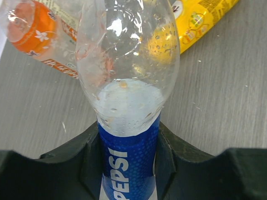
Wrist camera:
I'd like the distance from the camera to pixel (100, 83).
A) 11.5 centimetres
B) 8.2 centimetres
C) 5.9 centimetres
B)

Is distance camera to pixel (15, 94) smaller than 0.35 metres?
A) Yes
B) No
B)

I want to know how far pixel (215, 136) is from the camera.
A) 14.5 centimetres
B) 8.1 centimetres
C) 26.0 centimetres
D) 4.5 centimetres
C)

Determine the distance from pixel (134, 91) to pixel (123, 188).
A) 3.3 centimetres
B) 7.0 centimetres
B)

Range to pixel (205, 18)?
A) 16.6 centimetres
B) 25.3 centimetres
B)

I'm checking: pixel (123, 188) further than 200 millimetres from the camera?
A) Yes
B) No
B)

